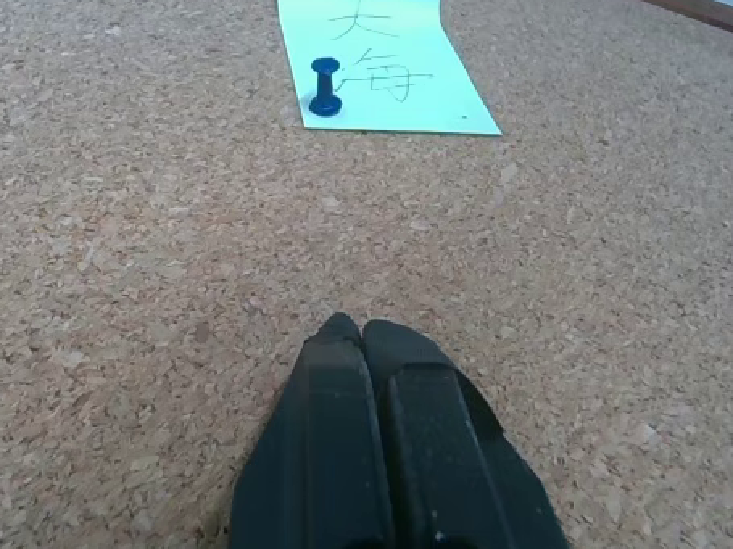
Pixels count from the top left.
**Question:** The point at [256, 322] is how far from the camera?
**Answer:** approximately 11.1 cm

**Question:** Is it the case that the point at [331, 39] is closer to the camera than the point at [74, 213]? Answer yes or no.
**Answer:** no

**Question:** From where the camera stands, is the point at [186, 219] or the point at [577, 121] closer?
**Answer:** the point at [186, 219]

